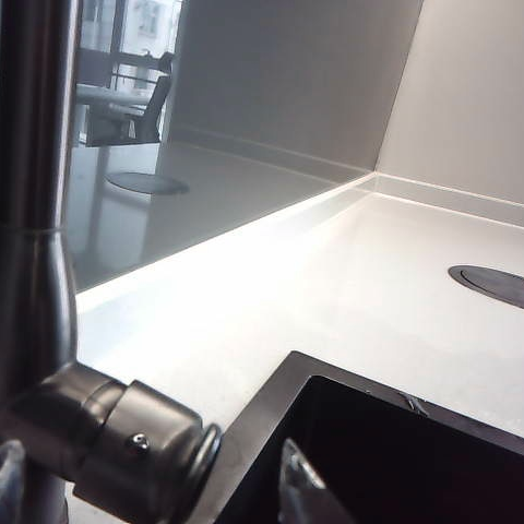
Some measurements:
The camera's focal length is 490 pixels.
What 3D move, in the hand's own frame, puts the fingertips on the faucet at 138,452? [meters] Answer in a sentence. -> Move 0.011 m to the left, 0.054 m down and 0.048 m forward.
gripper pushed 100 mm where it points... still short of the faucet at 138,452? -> nope
